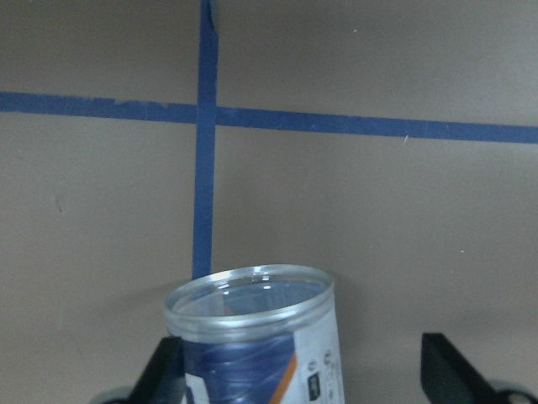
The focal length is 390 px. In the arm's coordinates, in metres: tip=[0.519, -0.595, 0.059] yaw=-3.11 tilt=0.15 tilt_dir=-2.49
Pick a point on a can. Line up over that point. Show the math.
Can: at (256, 328)
Where the gripper would land: (295, 336)
Error right in the image ≈ -0.017 m
Error up in the image ≈ 0.006 m
Image right, in the arm's axes = (cos(yaw), sin(yaw)) = (cos(-3.11), sin(-3.11)) = (-1.000, -0.032)
Image up, in the arm's axes = (-sin(yaw), cos(yaw)) = (0.032, -1.000)
Move = error right × image right + error up × image up = -0.017 × (-1.000, -0.032) + 0.006 × (0.032, -1.000) = (0.017, -0.005) m
New position = tip + move = (0.519, -0.595) + (0.017, -0.005) = (0.536, -0.600) m
Distance to move = √(0.017² + (-0.005)²) = 0.018 m
Lined up to begin with (within 0.02 m)? 0.018 < 0.02, so yes
